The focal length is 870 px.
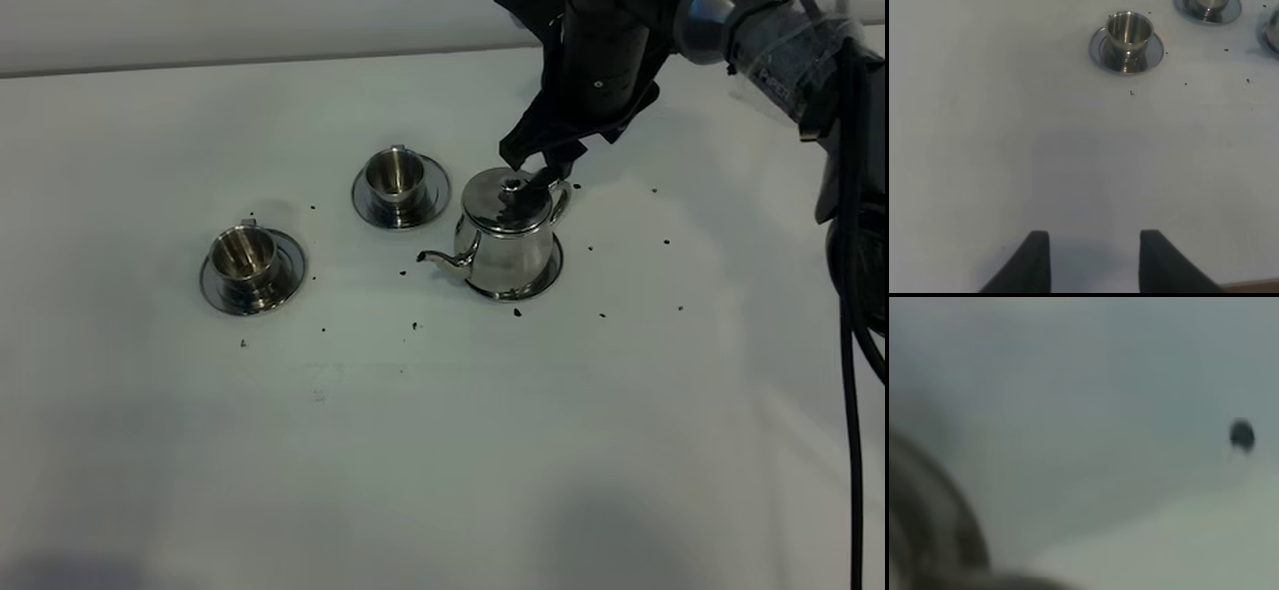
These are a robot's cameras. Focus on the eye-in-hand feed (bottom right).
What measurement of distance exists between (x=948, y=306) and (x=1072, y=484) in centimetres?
4.7

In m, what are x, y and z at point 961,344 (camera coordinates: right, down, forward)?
(-0.026, -0.021, 0.191)

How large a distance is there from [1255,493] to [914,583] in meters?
0.079

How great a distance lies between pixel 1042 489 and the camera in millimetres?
197

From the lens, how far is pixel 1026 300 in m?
0.190

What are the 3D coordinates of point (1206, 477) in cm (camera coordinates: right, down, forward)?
(2.8, 0.8, 19.8)

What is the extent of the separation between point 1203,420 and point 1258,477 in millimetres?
19

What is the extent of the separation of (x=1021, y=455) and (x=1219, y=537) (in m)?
0.050

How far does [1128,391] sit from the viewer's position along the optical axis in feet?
0.637

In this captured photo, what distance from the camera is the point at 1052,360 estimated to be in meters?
0.192

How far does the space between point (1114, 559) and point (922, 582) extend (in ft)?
0.140

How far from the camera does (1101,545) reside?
200 millimetres

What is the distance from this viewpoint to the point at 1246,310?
0.192 metres

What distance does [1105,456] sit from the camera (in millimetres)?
196

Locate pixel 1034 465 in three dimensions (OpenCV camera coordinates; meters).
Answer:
(-0.011, 0.005, 0.196)

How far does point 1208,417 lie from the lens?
0.642ft

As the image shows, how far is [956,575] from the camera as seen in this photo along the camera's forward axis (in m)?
0.197

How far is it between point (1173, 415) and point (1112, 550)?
0.034 m
